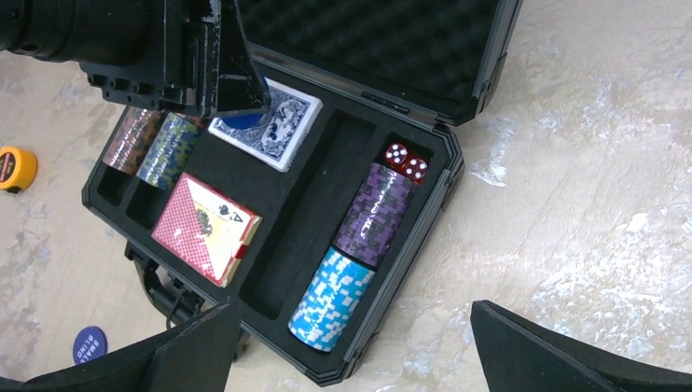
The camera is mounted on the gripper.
How far does pixel 222,328 lie from the point of view of this shot (cm)? Answer in a sentence.
The depth is 12.5 centimeters.
how far away is pixel 19,289 from the camera in this shot
In cm, please. Tell me briefly.
Depth: 50.8 centimeters.
Pixel 428,340 from pixel 74,372, distance (cm)? Tell me briefly.
Roughly 28.1 centimeters in a straight line.
Distance from camera: which is greater, pixel 413,204 or pixel 74,372? Tell me briefly.
Pixel 413,204, by depth.
How far from pixel 19,289 is pixel 387,283 (cm)? Tell me briefly.
approx 49.0 centimeters
Guess how far pixel 428,340 is from the lens. In cm, please. Answer in a sentence.
It's 31.9 centimeters away.
For this image, determine the depth of pixel 387,283. In cm, please. Tell me briefly.
Approximately 28.8 centimeters.
Compute the norm of the vector from pixel 222,328 to pixel 296,312. In cm, please. Tell me briefly.
Best guess: 18.0 centimeters.
